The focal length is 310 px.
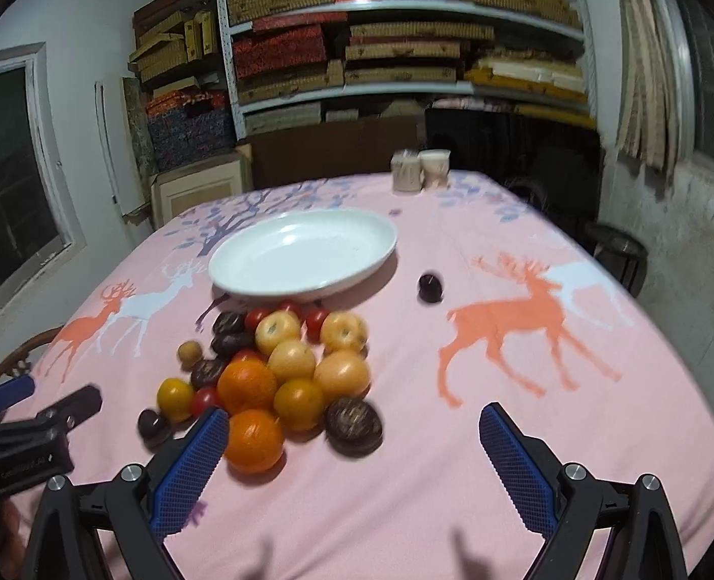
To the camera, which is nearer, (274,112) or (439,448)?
(439,448)

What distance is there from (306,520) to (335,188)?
0.711 metres

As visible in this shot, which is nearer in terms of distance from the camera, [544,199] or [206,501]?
[206,501]

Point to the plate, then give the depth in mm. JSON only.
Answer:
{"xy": [304, 252], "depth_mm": 448}

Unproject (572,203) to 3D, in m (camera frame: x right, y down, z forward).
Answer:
(1.154, -0.500, 1.346)

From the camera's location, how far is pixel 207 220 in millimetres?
673

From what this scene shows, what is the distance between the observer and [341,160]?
1439 mm

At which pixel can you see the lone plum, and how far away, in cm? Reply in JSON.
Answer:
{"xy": [430, 287], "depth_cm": 32.3}

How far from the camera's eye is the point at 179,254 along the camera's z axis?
1.714ft

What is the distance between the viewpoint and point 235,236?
462mm

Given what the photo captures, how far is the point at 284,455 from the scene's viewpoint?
19.4cm

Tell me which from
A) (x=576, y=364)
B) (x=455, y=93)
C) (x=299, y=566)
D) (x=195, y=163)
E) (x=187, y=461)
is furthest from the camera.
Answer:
(x=195, y=163)

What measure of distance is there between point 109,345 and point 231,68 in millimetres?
1520

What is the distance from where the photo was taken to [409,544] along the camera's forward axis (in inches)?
5.17

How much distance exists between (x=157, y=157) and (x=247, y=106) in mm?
678

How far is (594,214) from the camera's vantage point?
1.355 m

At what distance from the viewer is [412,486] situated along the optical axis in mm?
166

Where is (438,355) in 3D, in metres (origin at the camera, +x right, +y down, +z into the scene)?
(0.072, 0.057, 0.264)

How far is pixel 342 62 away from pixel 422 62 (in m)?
0.383
